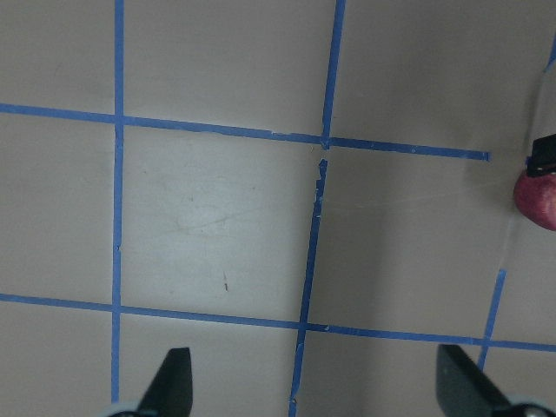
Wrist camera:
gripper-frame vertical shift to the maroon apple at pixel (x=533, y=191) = Up by 4.6 cm.
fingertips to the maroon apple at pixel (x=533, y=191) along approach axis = 28.7 cm.
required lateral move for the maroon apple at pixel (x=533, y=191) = Right.
